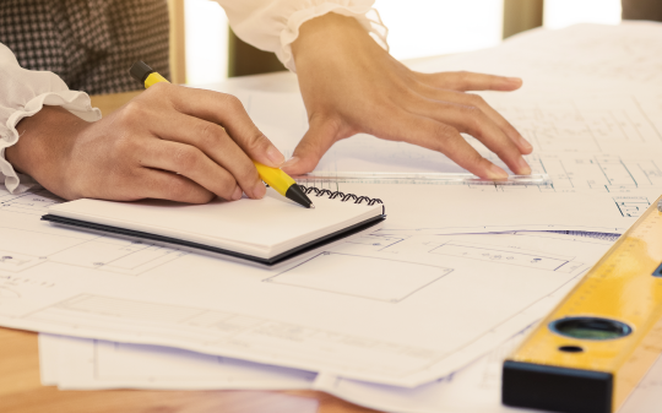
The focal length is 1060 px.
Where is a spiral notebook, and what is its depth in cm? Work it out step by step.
Location: (231, 223)
Endpoints: (42, 218), (378, 223)
Size in pixels = sqrt((378 - 42)**2 + (223 - 218)**2) = 336 px
True size ~ 18.0 cm
Depth = focal length * true size / size in pixels = 1060 * 18.0 / 336 = 56.8 cm
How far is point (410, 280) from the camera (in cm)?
51.4
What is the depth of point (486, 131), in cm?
73.5
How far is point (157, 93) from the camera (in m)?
0.62
